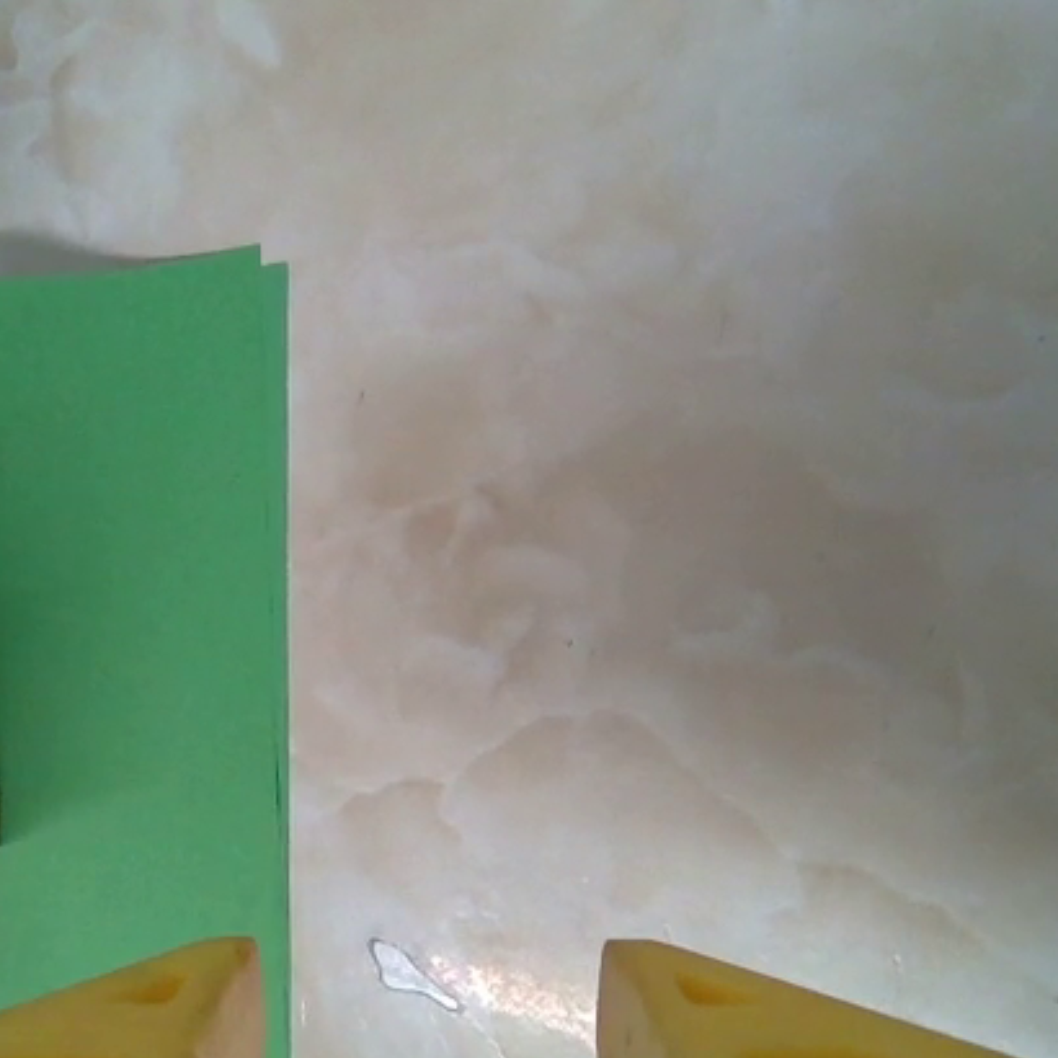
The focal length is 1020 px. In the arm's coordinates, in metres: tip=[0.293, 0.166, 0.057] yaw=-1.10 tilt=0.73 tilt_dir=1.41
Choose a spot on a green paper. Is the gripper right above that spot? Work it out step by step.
Green paper: at (83, 429)
Spot straight below the gripper: (642, 865)
Error right in the image ≈ -0.104 m
Error up in the image ≈ 0.063 m
Image right, in the arm's axes = (cos(yaw), sin(yaw)) = (cos(-1.10), sin(-1.10)) = (0.454, -0.891)
Image up, in the arm's axes = (-sin(yaw), cos(yaw)) = (0.891, 0.454)
Move = error right × image right + error up × image up = -0.104 × (0.454, -0.891) + 0.063 × (0.891, 0.454) = (0.009, 0.121) m
New position = tip + move = (0.293, 0.166) + (0.009, 0.121) = (0.302, 0.287) m
Distance to move = √(0.009² + 0.121²) = 0.121 m
Lined up (within 0.02 m)? 0.121 ≥ 0.02, so no
